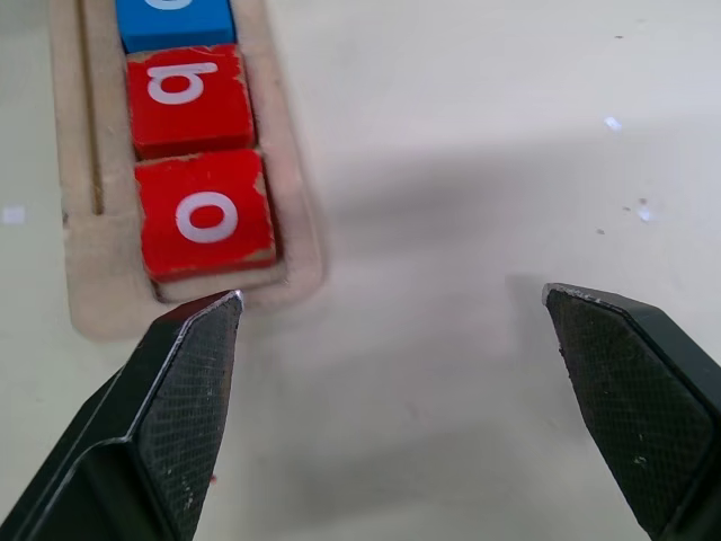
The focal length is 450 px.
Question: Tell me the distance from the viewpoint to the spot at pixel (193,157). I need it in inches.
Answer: I'd say 4.5 in.

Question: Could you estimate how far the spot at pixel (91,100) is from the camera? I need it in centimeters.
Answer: Maybe 12.1 cm.

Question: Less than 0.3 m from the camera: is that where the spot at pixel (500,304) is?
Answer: Yep

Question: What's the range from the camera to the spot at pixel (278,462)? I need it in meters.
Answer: It's roughly 0.103 m from the lens.

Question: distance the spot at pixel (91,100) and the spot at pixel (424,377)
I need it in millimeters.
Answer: Close to 117 mm.

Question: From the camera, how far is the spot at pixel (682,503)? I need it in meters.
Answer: The camera is 0.062 m from the spot at pixel (682,503).

